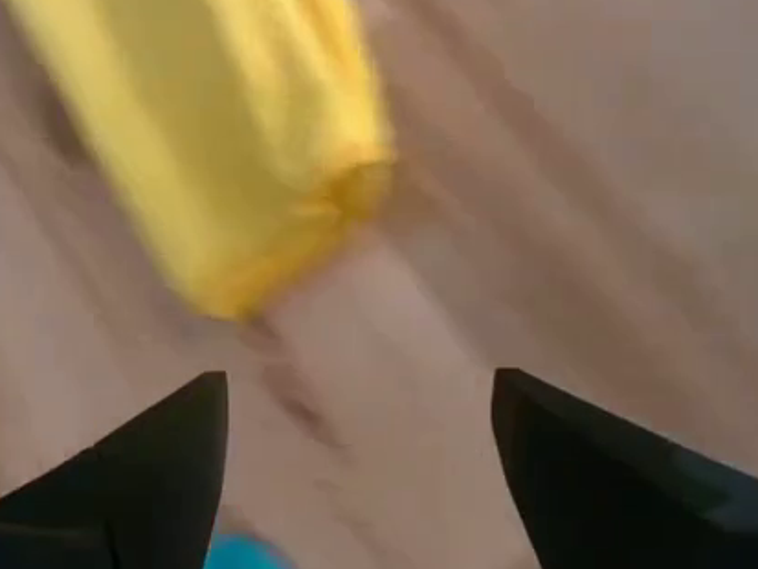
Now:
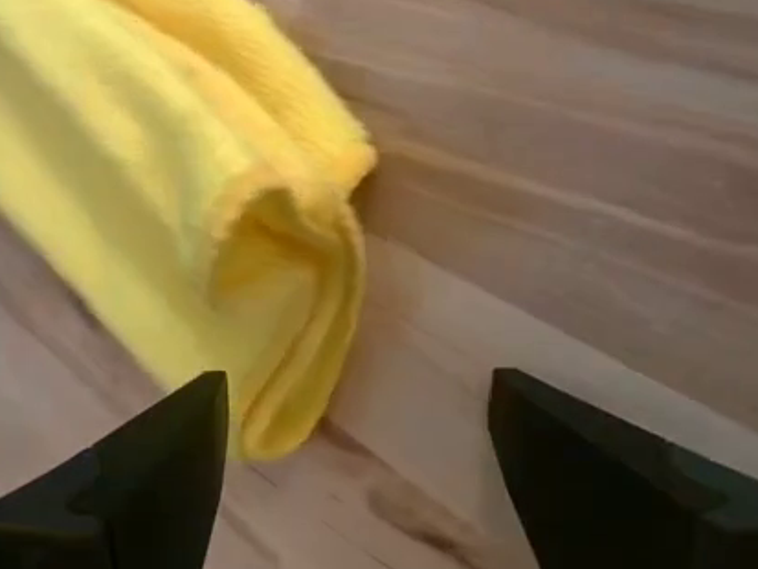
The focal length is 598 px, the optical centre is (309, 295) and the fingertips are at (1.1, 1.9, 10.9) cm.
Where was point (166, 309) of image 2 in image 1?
[176, 173]
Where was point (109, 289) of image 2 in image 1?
[126, 138]
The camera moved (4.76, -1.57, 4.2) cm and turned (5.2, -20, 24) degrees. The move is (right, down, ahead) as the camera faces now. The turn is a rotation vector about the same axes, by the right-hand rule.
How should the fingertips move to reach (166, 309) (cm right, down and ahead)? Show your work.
Match in image 1: (176, 173)
Lens distortion: small
Without the rotation = (176, 173) rotated by (-5.2, 20, -24) degrees = (356, 250)
Shift in x = 356 - 166 = 190 px
Pixels from centre = 356 - 309 = 47 px
Depth = (focal length * move right - pixels from centre * move ahead) / shift = (598 * 4.76 - 47 * 4.2) / 190 = (2846.48 - 197.4) / 190 = 2649.08 / 190 = 13.9 cm
Right of the camera = (x - centre x) * depth / focal length = (166 - 309) * 13.9 / 598 = -3.3 cm
Down from the camera = (y - centre y) * depth / focal length = (309 - 295) * 13.9 / 598 = 0.3 cm
From the fingertips = (right, down, depth) - fingertips = (-3.3, 0.3, 13.9) - (1.1, 1.9, 10.9) = (-4.4, -1.6, 3.0) cm
Between the fingers? no
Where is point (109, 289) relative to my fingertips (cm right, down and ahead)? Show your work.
Match in image 1: (126, 138)
Lens distortion: small
Without the rotation = (126, 138) rotated by (-5.2, 20, -24) degrees = (302, 241)
Shift in x = 302 - 109 = 193 px
Pixels from centre = 302 - 309 = -7 px
Depth = (focal length * move right - pixels from centre * move ahead) / shift = (598 * 4.76 - (-7) * 4.2) / 193 = (2846.48 - (-29.4)) / 193 = 2875.88 / 193 = 14.9 cm
Right of the camera = (x - centre x) * depth / focal length = (109 - 309) * 14.9 / 598 = -5.0 cm
Down from the camera = (y - centre y) * depth / focal length = (289 - 295) * 14.9 / 598 = -0.1 cm
From the fingertips = (right, down, depth) - fingertips = (-5.0, -0.1, 14.9) - (1.1, 1.9, 10.9) = (-6.1, -2.0, 4.0) cm
Between the fingers? no
